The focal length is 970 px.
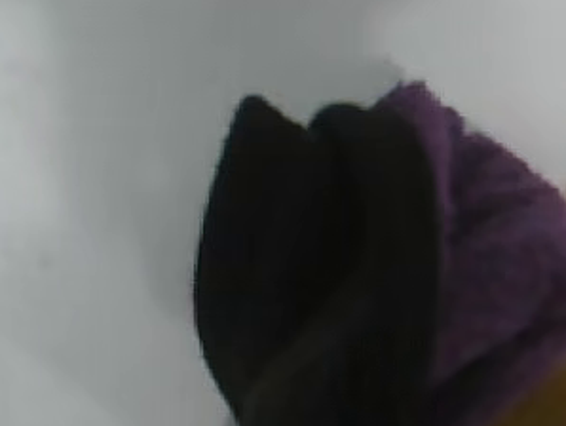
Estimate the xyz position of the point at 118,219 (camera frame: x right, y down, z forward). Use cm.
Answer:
(-2.7, 0.1, 15.9)

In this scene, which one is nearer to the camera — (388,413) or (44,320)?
(388,413)

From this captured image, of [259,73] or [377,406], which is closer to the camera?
[377,406]

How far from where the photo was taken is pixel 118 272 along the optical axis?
0.522 ft

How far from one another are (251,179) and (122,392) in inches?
2.39

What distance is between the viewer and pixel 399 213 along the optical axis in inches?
4.06

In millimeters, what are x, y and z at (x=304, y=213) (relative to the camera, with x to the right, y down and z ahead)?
(2, 0, 108)

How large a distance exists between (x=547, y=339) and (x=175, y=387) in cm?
6.6

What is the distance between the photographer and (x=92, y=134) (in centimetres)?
16.2

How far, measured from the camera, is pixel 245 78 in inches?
5.95

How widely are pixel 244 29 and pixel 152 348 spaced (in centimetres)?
5.2

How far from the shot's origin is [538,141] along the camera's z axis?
0.13 meters

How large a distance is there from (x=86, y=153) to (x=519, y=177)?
3.01 inches

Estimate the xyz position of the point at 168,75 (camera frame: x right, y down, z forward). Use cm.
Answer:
(-1.8, -2.2, 15.7)

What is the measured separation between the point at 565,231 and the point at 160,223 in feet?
0.23

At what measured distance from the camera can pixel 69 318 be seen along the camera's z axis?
16.3 cm

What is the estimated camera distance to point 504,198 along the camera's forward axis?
0.11 metres

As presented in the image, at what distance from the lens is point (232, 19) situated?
0.15 m

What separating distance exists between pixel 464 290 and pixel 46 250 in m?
0.09

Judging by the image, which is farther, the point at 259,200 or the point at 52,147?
the point at 52,147

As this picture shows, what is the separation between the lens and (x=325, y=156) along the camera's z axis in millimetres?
111
